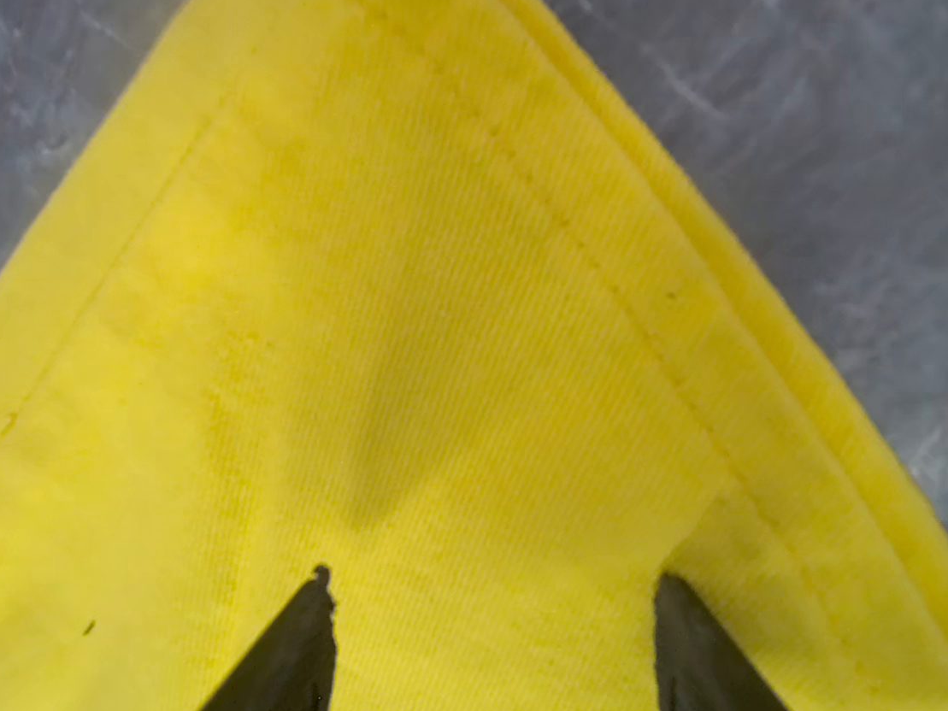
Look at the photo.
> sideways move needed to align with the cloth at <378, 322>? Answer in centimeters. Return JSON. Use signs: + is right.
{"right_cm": -1.8}
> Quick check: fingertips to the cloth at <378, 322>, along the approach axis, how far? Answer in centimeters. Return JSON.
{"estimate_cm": 2.1}
